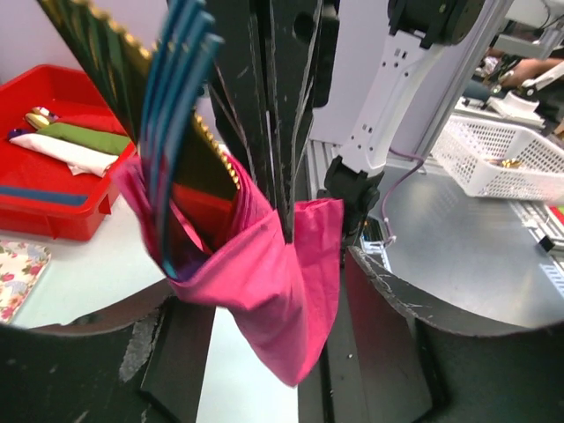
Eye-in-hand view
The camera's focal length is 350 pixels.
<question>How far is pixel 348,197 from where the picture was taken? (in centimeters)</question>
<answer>55.3 centimeters, roughly.</answer>
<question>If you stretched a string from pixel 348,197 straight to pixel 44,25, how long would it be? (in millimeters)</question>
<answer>Close to 718 millimeters.</answer>
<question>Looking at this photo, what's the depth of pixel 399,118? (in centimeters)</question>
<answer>Approximately 48.0 centimeters.</answer>
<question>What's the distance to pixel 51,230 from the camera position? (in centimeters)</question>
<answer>The depth is 48.3 centimeters.</answer>
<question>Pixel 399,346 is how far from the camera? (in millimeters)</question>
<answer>The camera is 78 millimeters from pixel 399,346.</answer>
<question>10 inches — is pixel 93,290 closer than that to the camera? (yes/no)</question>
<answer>no</answer>
